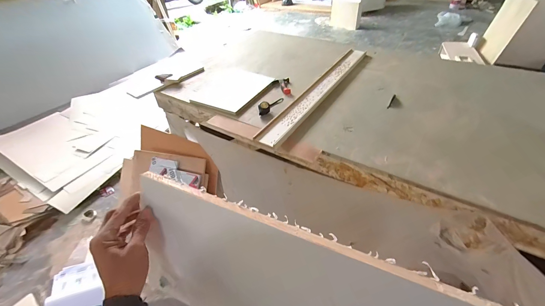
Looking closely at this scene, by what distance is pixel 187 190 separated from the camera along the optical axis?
388 millimetres

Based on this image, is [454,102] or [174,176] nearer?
[454,102]

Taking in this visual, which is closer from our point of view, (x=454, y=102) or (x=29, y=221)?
(x=454, y=102)

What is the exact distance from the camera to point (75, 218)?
5.577ft

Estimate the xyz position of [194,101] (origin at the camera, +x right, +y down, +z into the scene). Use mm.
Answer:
(-405, -269, 1331)

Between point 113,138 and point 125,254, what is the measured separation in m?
2.174

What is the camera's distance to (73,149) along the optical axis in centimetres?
206.3

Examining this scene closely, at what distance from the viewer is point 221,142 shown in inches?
53.48

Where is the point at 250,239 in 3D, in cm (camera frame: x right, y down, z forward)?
(-3.4, 13.1, 38.9)

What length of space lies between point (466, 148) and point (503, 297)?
606mm

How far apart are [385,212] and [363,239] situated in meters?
0.191

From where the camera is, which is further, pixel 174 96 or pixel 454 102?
pixel 174 96

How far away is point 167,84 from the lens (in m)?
1.470

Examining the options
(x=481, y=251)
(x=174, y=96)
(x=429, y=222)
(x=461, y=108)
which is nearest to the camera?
(x=481, y=251)

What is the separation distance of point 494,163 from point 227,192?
48.71 inches

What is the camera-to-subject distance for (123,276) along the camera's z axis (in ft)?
1.129

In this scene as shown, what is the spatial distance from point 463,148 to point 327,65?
912mm

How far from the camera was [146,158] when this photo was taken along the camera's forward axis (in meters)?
1.628

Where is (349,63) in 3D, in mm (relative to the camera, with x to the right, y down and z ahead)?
(480, -554, 1591)

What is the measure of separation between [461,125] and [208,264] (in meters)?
1.244

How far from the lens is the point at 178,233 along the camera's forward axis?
0.418m

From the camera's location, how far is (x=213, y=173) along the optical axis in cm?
157.7

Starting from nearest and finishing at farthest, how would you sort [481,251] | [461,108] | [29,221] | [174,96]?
1. [481,251]
2. [461,108]
3. [174,96]
4. [29,221]
